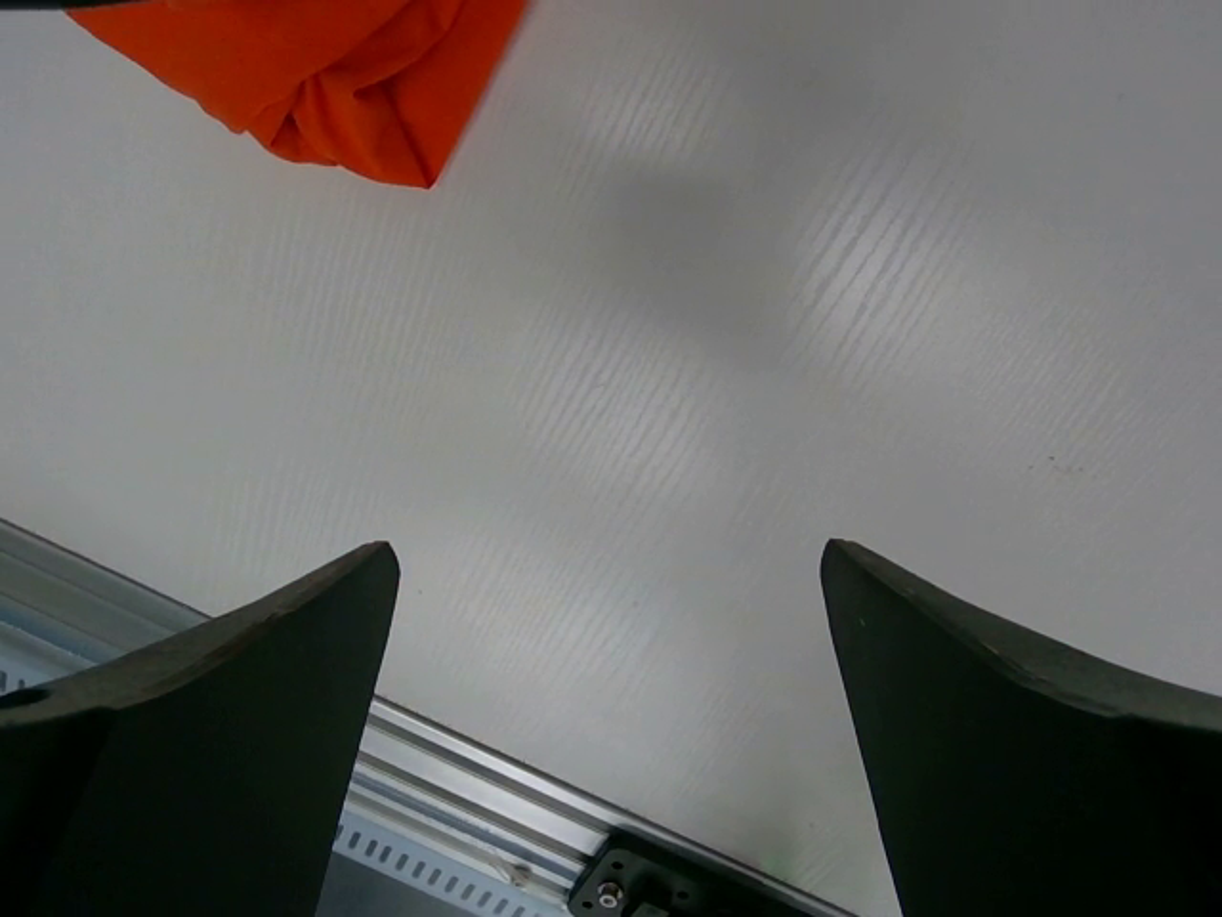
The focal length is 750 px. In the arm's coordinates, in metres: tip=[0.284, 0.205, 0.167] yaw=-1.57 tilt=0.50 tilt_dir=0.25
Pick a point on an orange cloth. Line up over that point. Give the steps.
Orange cloth: at (367, 86)
Where the gripper would land: (663, 359)
Error right in the image ≈ -0.095 m
Error up in the image ≈ 0.094 m
Image right, in the arm's axes = (cos(yaw), sin(yaw)) = (cos(-1.57), sin(-1.57)) = (0.001, -1.000)
Image up, in the arm's axes = (-sin(yaw), cos(yaw)) = (1.000, 0.001)
Move = error right × image right + error up × image up = -0.095 × (0.001, -1.000) + 0.094 × (1.000, 0.001) = (0.094, 0.095) m
New position = tip + move = (0.284, 0.205) + (0.094, 0.095) = (0.378, 0.300) m
Distance to move = √(0.094² + 0.095²) = 0.134 m
Lined up already (within 0.02 m)? 0.134 ≥ 0.02, so no
